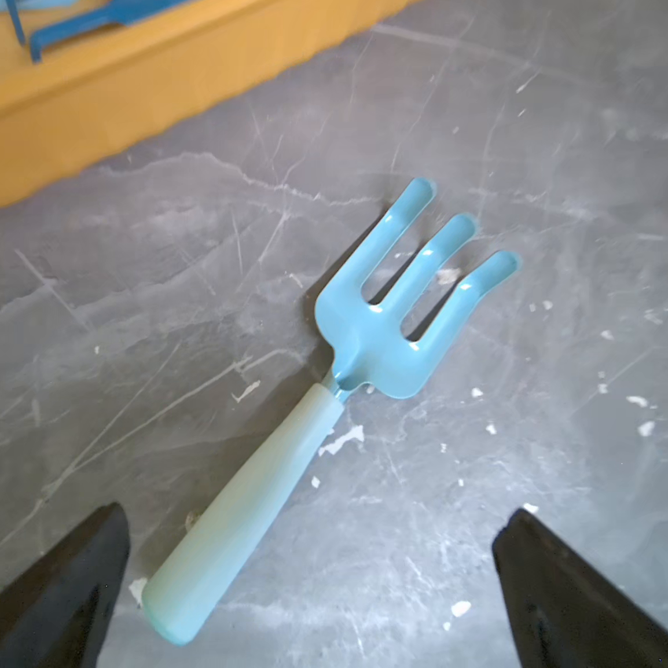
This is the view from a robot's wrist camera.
**Question:** Moving the storage box located at 46,129 horizontally to reach the hand rake located at 347,383: right or left?
**Answer:** right

**Question:** Compared to the storage box located at 46,129, is the hand rake located at 347,383 down or up on screen?
**Answer:** down

